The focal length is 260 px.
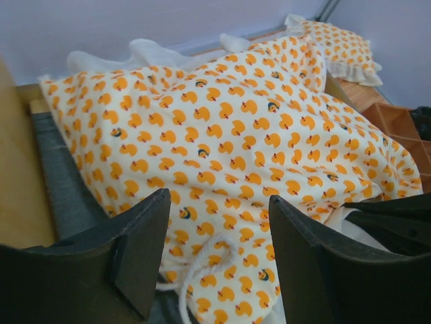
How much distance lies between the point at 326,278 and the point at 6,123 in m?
0.287

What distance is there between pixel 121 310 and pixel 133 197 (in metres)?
0.172

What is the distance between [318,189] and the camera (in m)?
0.257

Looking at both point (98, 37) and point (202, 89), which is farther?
point (98, 37)

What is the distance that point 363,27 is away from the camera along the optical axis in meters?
0.727

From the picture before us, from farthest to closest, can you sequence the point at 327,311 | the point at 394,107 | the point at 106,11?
the point at 394,107 > the point at 106,11 > the point at 327,311

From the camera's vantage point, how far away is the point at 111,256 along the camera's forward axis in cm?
7.1

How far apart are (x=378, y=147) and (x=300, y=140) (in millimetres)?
100

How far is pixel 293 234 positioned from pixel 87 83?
282mm

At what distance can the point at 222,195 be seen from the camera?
0.254 m

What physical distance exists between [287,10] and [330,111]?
47.5cm

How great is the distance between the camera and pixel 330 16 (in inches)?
30.82

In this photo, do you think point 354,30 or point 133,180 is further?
point 354,30

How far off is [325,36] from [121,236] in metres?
0.710

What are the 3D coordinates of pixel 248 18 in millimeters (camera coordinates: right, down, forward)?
(70, -347, 623)

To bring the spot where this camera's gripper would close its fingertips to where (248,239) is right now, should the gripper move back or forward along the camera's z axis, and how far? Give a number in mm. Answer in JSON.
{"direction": "forward", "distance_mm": 112}

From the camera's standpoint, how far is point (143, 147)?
0.256 m

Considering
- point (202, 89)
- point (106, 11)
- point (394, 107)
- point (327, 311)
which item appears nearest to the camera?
point (327, 311)

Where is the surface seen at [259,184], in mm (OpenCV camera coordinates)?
(38, 20, 256)

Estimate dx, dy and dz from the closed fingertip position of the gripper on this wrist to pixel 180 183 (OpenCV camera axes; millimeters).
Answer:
(-36, -1, 99)

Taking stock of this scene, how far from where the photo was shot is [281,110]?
10.51 inches

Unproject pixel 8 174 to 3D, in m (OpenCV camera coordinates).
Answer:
(-0.165, 0.008, 0.202)

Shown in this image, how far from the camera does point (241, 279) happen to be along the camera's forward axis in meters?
0.266

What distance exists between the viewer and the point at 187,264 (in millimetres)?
258

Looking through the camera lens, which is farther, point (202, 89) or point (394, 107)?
point (394, 107)

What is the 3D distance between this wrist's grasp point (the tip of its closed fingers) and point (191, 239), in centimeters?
11.8

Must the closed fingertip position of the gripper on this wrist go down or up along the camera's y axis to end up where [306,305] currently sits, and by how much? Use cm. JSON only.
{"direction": "down", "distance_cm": 2.6}
